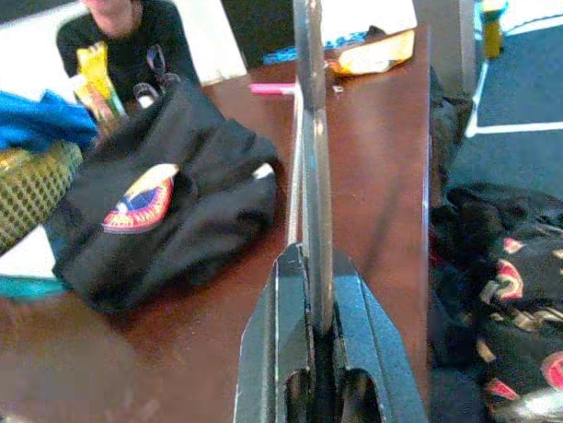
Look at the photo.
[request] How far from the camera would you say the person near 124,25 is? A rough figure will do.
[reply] 103 cm
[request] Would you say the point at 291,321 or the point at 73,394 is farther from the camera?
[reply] the point at 73,394
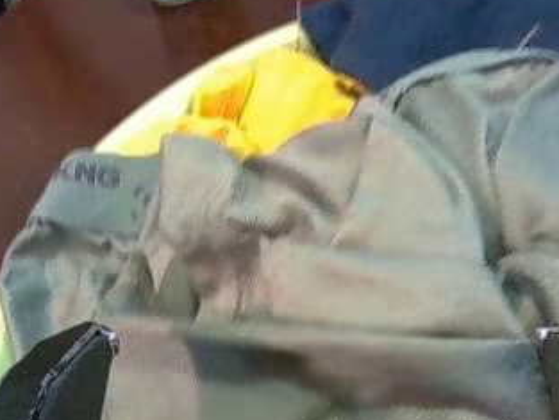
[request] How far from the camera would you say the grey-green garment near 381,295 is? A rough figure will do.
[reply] 13 cm
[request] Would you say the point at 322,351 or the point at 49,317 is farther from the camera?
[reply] the point at 49,317
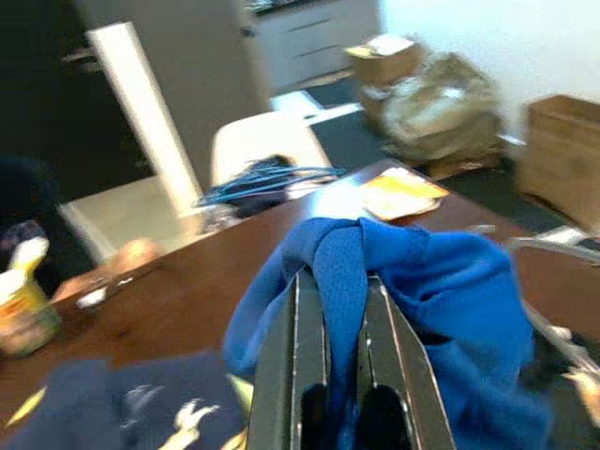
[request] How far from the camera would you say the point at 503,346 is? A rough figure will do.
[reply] 11 cm
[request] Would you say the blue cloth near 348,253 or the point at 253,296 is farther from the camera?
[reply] the point at 253,296
